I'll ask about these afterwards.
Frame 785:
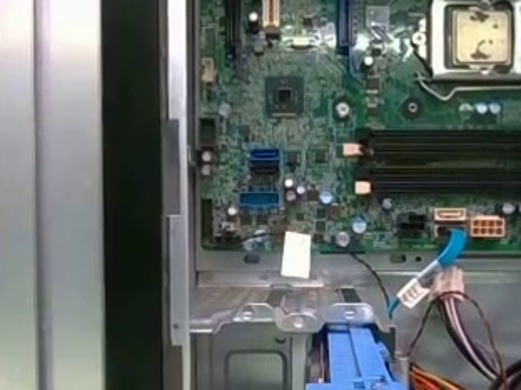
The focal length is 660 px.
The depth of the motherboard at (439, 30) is 36.6 centimetres.
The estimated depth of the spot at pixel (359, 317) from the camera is 22.1 centimetres.
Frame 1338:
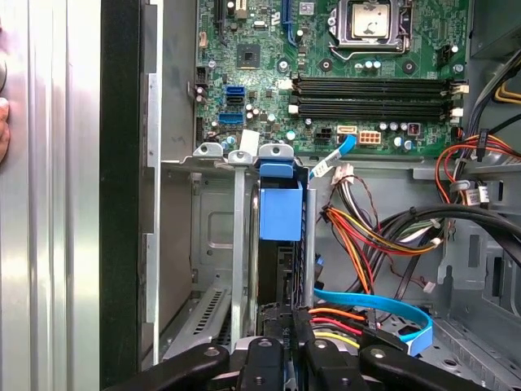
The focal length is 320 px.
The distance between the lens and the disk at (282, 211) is 16.4 centimetres.
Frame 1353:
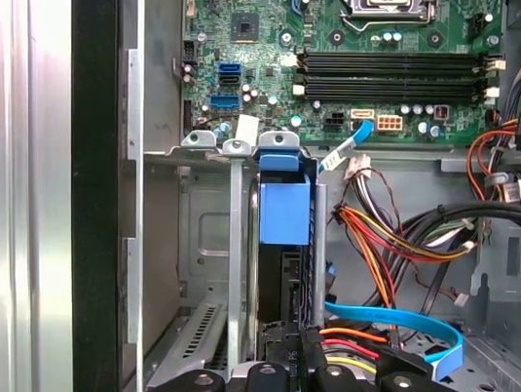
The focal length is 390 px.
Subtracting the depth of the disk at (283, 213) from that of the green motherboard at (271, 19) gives 13.8 centimetres.
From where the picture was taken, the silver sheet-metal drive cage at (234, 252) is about 17.2 centimetres away.
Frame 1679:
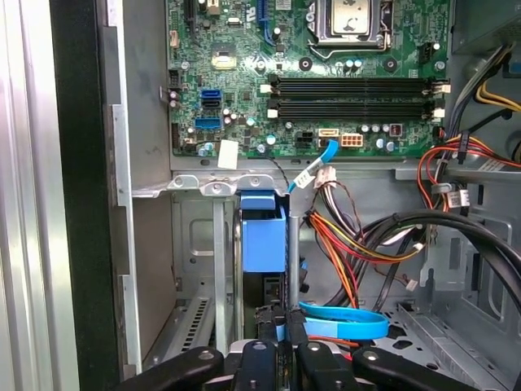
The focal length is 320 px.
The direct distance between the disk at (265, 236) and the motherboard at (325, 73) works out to 19.2 centimetres.
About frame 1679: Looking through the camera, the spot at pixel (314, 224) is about 27.0 centimetres away.
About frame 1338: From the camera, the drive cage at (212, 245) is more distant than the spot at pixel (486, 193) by 7.2 centimetres.
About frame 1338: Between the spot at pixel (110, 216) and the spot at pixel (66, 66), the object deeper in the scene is the spot at pixel (66, 66).
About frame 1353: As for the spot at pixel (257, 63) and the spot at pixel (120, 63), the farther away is the spot at pixel (257, 63).
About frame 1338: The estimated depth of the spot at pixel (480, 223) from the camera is 22.9 centimetres.
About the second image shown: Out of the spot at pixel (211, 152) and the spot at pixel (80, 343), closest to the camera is the spot at pixel (211, 152).
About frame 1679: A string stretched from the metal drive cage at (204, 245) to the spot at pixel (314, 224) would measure 11.5 centimetres.
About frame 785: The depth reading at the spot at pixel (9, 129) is 40.5 centimetres.
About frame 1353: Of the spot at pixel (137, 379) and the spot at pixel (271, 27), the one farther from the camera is the spot at pixel (271, 27).
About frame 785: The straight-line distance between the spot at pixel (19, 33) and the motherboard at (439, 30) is 24.5 centimetres.
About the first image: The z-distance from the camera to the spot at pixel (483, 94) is 36.6 centimetres.
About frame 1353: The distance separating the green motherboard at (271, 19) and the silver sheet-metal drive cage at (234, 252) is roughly 21.3 centimetres.
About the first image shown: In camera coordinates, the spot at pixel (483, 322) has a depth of 37.2 centimetres.
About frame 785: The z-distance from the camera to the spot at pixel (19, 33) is 40.6 centimetres.
